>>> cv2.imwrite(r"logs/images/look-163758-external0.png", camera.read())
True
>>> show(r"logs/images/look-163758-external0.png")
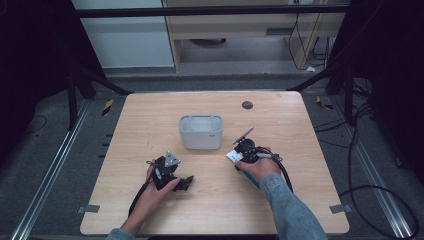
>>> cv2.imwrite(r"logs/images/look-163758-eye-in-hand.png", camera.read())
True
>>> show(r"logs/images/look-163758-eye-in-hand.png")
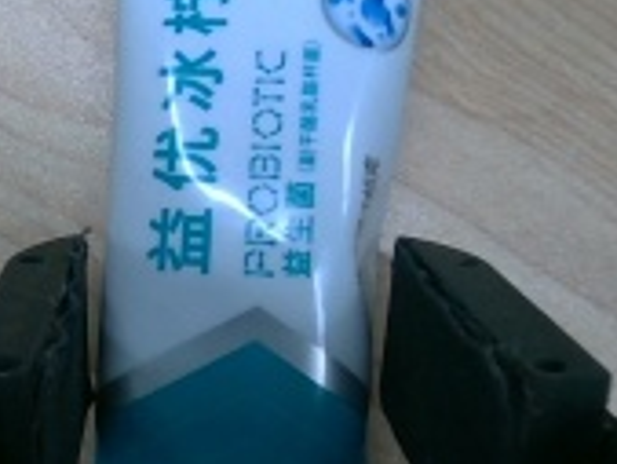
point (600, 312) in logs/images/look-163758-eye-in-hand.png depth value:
12.1 cm.
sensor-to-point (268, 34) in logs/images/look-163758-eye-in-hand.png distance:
10.0 cm.
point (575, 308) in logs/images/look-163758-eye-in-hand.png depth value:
12.0 cm.
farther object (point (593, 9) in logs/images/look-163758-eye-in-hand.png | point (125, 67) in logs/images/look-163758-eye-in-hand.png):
Point (593, 9) in logs/images/look-163758-eye-in-hand.png.
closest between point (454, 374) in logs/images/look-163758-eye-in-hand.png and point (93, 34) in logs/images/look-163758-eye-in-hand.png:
Point (454, 374) in logs/images/look-163758-eye-in-hand.png.
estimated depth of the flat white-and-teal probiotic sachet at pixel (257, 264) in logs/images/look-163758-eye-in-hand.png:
9.6 cm.
